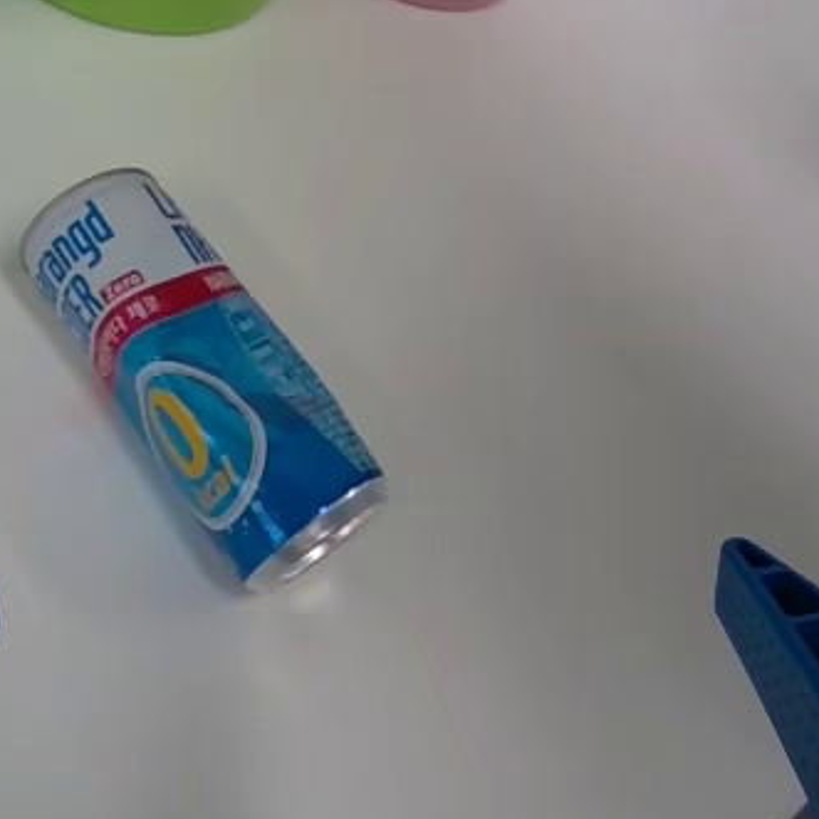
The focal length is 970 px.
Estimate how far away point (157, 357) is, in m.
0.283
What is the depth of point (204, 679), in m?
0.281
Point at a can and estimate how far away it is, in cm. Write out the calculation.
Position in the image: (246, 431)
Endpoints: (130, 422), (269, 318)
Apparent size = √((269 − 130)² + (422 − 318)²) = 174 px
True size ≈ 5.3 cm
Depth = focal length × true size ÷ apparent size = 970 × 5.3 ÷ 174 = 29.5 cm
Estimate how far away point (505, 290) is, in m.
0.414
